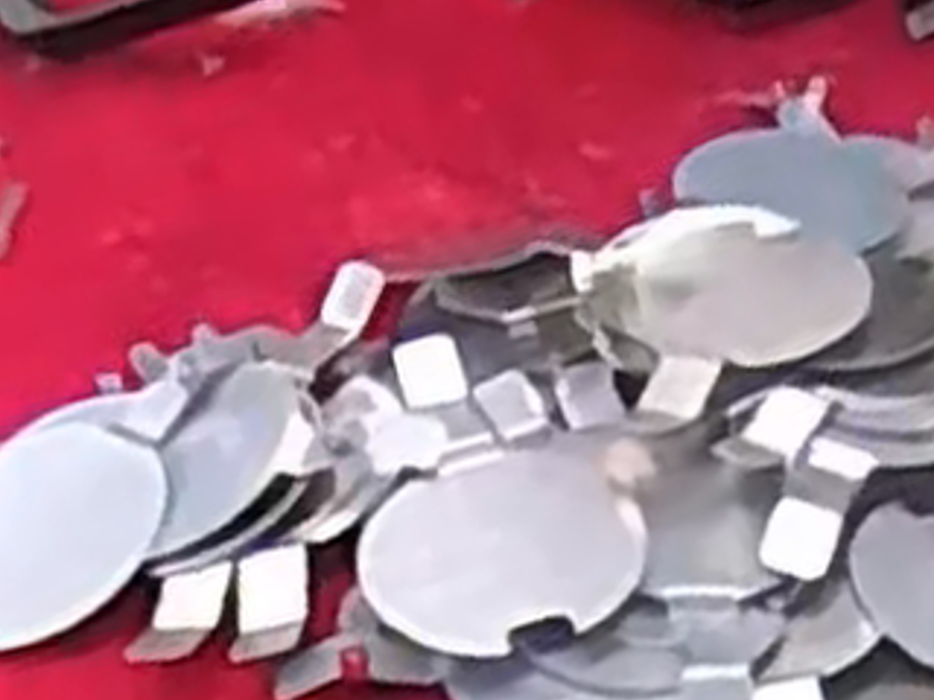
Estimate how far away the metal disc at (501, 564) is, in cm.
43.7
